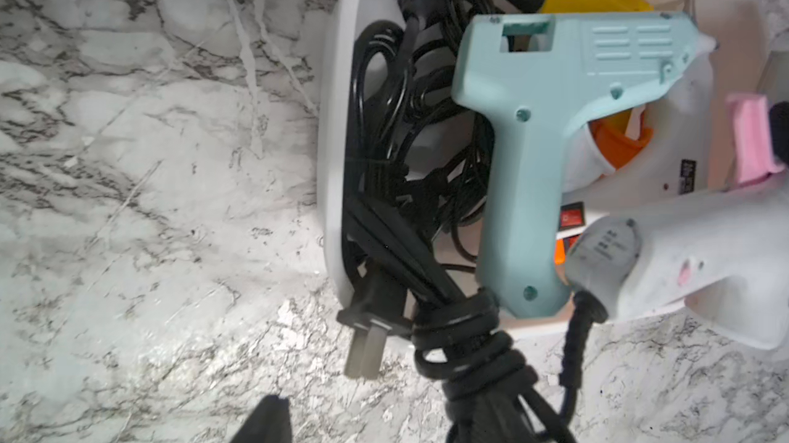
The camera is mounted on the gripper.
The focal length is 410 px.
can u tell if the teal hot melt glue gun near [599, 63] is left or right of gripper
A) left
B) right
B) right
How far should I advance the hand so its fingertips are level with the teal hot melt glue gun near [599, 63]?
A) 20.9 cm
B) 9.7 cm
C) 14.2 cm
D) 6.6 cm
B) 9.7 cm
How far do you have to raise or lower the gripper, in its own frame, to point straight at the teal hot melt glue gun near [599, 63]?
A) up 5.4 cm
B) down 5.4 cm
A) up 5.4 cm
